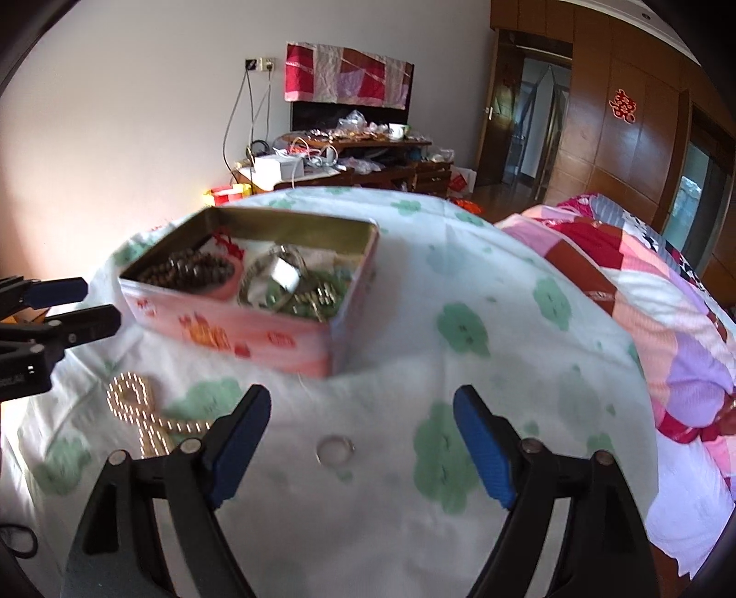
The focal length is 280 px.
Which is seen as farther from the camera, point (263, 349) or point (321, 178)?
point (321, 178)

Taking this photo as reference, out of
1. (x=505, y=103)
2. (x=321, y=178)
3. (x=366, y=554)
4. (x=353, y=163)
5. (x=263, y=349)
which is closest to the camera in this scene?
(x=366, y=554)

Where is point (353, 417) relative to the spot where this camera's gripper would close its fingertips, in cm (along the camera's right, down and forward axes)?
(-0.4, 2.4, 2.7)

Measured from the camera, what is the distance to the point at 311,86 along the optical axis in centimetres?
109.2

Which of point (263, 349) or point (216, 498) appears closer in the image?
point (216, 498)

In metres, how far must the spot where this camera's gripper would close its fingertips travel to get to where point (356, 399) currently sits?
0.040

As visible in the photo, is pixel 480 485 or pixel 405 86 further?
pixel 405 86

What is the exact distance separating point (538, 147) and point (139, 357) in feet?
17.445

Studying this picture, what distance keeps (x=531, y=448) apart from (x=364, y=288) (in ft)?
0.544

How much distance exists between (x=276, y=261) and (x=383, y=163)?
1595 mm

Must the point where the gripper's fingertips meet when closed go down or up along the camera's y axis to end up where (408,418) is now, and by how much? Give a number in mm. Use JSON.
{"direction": "down", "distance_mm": 25}

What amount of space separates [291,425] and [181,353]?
0.335 feet

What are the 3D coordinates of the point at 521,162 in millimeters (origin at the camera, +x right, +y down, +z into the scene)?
(2650, -2465, 3565)

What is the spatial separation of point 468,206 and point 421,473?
7.686ft

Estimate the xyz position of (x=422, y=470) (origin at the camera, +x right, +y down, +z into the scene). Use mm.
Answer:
(34, 84, 132)

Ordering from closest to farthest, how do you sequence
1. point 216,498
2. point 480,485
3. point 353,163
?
1. point 216,498
2. point 480,485
3. point 353,163

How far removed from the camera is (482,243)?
1.040ft

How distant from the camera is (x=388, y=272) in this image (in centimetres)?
26.8

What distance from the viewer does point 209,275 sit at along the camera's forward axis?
0.711 ft

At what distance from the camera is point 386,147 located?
1.493 meters

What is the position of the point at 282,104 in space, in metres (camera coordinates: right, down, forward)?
(-0.424, -1.157, 1.205)

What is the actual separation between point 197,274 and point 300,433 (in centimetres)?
15.5

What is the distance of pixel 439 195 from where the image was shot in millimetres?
1919

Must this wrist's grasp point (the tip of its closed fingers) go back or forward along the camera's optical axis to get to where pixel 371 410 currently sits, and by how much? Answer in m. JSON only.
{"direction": "forward", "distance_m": 0.032}

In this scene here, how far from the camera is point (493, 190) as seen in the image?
296.4cm

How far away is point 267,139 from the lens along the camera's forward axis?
4.247ft

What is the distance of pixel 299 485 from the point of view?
123mm
